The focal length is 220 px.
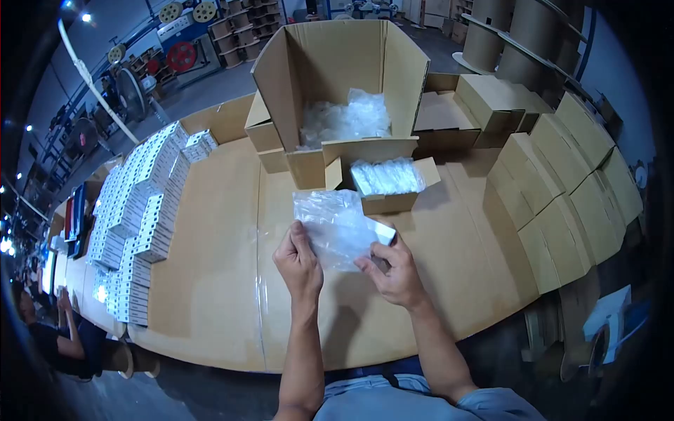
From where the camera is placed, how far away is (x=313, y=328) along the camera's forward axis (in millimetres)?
310

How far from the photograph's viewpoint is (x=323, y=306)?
46.4 cm

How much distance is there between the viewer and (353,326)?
44.0 cm

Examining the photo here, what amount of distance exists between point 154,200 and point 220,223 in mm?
286

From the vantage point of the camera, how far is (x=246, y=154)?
2.299 feet

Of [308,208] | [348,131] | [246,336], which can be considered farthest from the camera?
[348,131]

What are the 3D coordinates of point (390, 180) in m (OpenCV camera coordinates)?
(0.137, -0.070, 0.488)

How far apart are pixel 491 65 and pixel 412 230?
1.331 m

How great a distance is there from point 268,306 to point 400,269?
34.0 centimetres

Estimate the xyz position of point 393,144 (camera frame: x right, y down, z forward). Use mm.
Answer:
(140, -152, 465)

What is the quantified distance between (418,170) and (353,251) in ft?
0.959

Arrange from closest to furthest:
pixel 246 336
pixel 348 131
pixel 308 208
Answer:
1. pixel 308 208
2. pixel 246 336
3. pixel 348 131

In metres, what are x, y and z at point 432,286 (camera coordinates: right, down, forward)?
(0.234, 0.176, 0.445)

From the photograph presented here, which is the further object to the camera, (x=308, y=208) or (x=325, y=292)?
(x=325, y=292)

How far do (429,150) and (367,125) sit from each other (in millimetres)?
204

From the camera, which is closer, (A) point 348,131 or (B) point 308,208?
(B) point 308,208

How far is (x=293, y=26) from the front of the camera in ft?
1.365

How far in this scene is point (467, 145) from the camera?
0.604m

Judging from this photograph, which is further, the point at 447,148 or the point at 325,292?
the point at 447,148

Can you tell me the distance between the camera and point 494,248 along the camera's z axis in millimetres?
471

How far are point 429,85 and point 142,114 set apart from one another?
1690 millimetres

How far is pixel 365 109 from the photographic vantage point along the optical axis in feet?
2.191

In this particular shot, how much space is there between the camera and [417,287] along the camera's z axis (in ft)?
0.936
